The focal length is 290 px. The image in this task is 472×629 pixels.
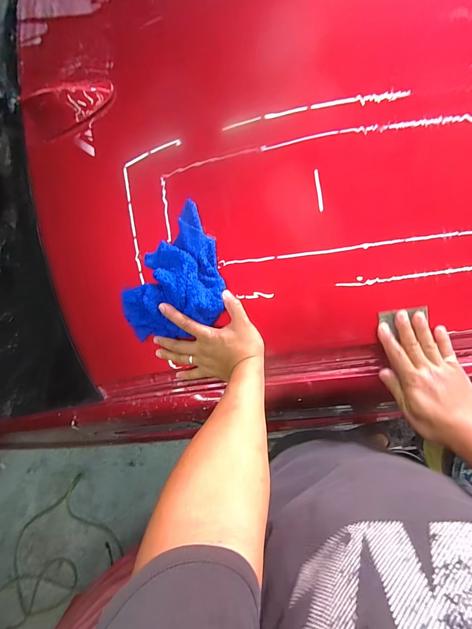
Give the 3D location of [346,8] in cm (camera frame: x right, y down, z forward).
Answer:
(23.3, -64.4, 61.4)

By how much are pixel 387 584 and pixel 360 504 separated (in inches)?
2.76

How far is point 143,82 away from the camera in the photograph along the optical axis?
0.624 metres

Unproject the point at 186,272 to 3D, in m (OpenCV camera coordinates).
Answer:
(-0.074, -0.063, 0.438)

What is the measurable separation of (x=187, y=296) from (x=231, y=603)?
0.336m

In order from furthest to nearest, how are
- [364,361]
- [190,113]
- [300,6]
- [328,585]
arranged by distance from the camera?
1. [190,113]
2. [300,6]
3. [364,361]
4. [328,585]

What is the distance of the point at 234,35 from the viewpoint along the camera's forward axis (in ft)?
2.077

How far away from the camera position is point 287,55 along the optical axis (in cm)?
69.0

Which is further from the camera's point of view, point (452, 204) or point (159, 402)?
point (452, 204)

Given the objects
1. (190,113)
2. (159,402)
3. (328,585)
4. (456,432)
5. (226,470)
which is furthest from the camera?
(190,113)

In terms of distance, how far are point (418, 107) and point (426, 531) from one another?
53.41 inches

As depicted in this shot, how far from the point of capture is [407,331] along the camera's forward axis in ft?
1.426

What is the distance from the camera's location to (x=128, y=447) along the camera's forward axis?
2.054 m

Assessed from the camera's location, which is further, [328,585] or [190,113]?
[190,113]

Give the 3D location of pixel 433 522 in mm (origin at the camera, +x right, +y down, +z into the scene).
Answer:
(150, 158, 221)

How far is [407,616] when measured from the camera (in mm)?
169

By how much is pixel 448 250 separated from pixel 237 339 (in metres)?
1.580

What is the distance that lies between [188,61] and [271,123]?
0.384m

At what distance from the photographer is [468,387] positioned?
0.407m

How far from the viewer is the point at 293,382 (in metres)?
0.485

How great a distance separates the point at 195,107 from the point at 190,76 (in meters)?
0.069

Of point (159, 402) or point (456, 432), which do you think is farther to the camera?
point (159, 402)

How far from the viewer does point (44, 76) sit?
0.565m
